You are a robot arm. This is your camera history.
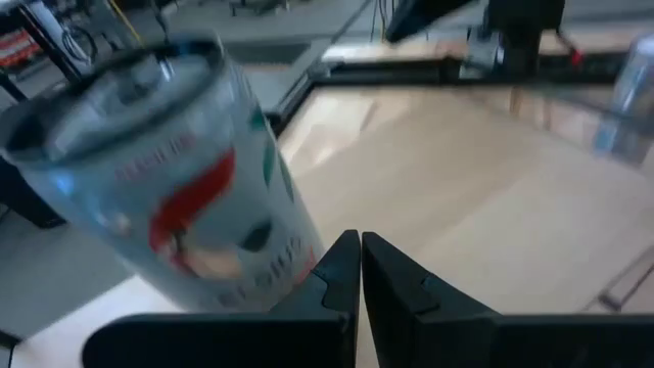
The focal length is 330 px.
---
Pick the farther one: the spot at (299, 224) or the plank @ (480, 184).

plank @ (480, 184)

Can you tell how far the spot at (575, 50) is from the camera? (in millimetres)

496

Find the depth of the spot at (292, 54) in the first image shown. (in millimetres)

2903

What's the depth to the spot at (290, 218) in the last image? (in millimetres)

120

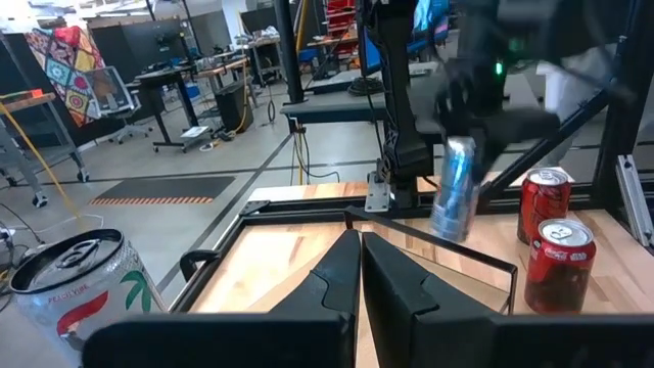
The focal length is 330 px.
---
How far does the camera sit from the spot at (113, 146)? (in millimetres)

4821

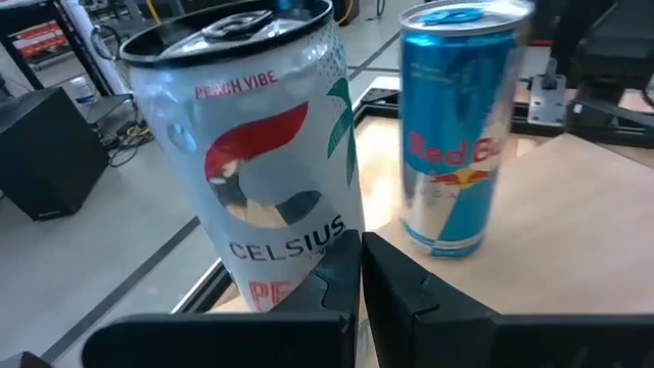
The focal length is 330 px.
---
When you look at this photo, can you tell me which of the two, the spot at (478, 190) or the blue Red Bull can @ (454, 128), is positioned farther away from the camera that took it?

spot at (478, 190)

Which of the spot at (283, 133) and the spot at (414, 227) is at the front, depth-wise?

spot at (283, 133)

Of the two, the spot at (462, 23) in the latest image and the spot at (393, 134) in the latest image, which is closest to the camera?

spot at (462, 23) in the latest image

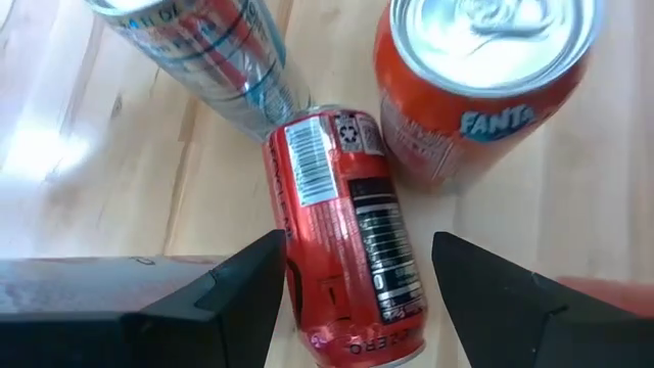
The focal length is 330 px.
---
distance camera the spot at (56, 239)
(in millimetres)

246

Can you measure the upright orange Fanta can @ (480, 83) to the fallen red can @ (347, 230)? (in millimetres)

79

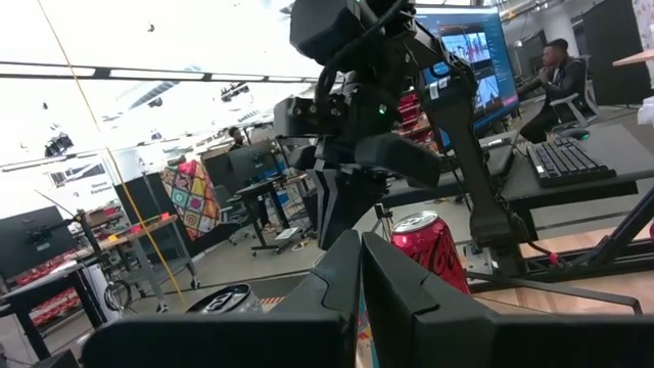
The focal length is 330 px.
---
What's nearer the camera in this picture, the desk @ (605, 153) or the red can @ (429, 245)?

red can

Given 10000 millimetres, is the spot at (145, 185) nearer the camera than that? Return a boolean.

True

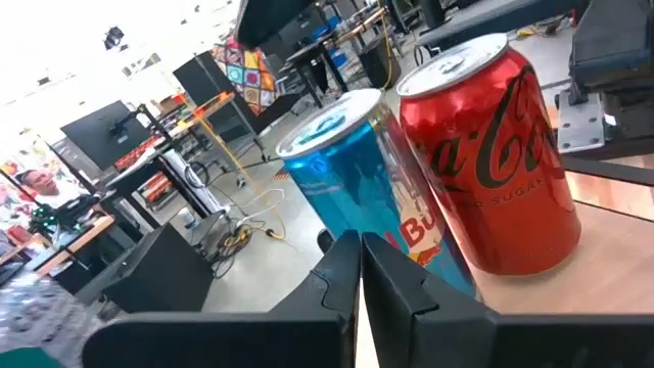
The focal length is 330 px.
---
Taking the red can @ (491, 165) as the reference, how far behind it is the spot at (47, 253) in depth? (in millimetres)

1957

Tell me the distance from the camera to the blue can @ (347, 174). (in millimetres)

129

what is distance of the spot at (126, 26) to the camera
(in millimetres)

4449

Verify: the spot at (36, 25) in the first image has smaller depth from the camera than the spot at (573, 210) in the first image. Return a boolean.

False

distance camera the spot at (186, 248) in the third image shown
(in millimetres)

1600

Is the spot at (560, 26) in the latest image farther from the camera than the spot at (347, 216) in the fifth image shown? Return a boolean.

True

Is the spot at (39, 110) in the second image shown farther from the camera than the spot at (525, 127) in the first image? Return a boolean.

True

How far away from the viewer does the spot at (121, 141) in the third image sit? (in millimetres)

2525

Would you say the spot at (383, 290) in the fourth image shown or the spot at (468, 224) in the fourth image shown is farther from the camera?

spot at (468, 224) in the fourth image shown

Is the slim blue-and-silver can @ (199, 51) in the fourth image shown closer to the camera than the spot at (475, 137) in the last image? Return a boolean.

True

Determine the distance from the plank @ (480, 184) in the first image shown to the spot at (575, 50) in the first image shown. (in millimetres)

429

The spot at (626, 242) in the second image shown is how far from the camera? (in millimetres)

524

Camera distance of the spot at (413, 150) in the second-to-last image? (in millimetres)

240

